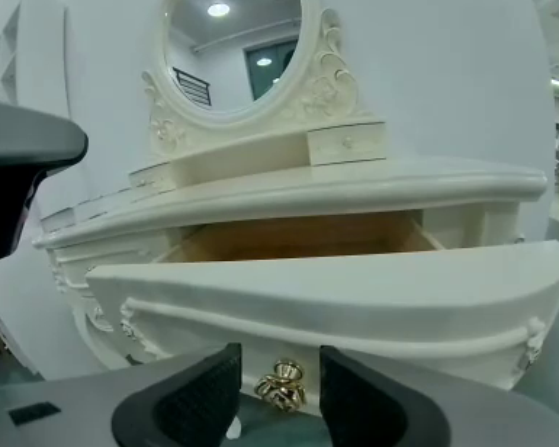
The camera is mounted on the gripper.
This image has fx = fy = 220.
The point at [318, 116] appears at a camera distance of 21.4 inches.
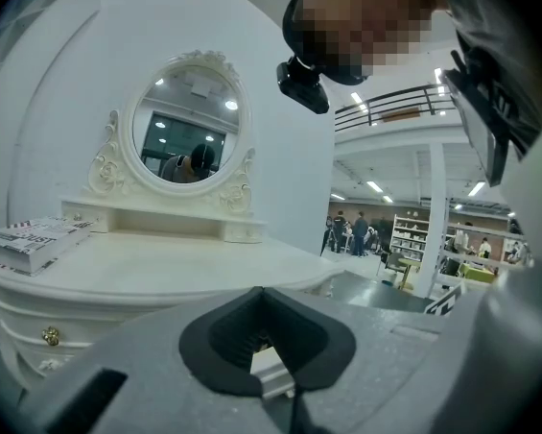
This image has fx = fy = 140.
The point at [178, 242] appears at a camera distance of 15.4 inches.
